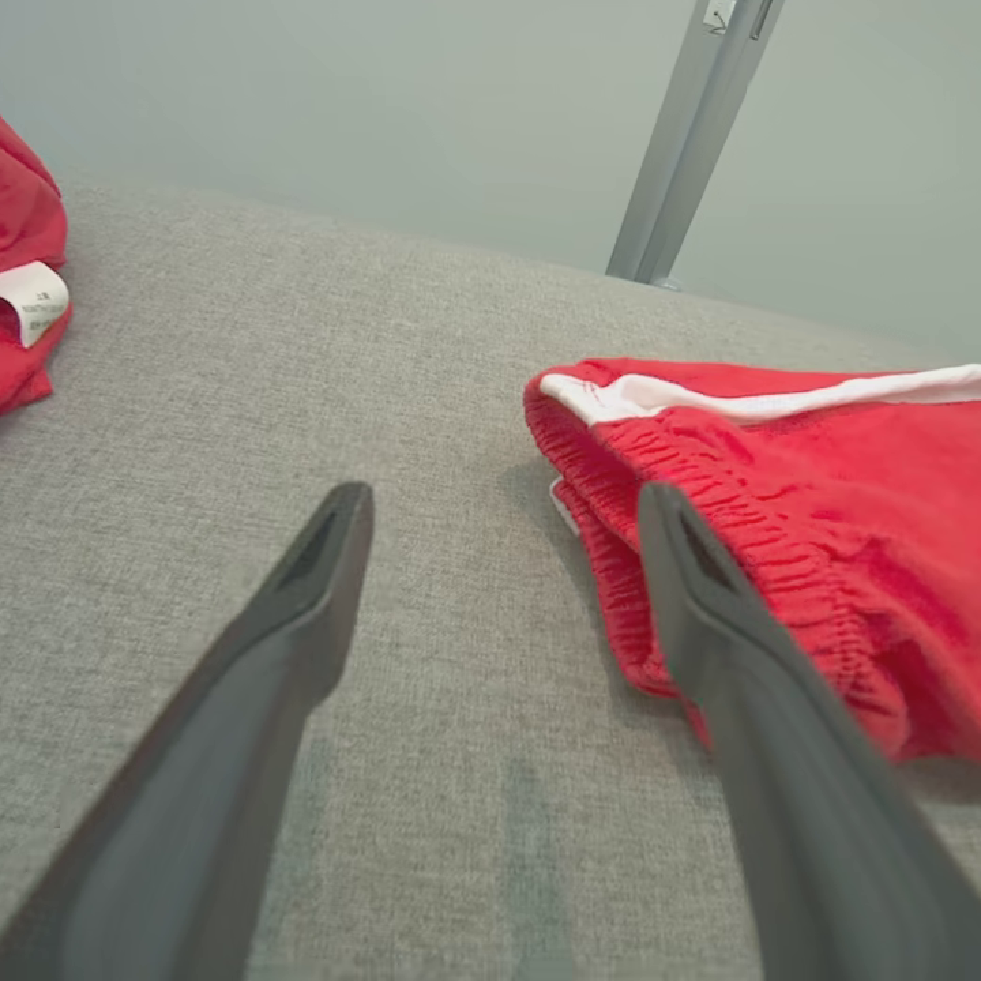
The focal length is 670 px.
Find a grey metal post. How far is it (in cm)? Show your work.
Position in the image: (690, 135)
Opposite edges: (655, 121), (723, 148)
Span in pixels = sqrt((723 - 655)^2 + (148 - 121)^2) = 73 px
True span: about 6.9 cm
Depth = focal length * true span / span in pixels = 670 * 6.9 / 73 = 63.3 cm
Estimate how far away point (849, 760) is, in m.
0.06
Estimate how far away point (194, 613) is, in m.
0.16
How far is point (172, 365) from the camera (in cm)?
22.6
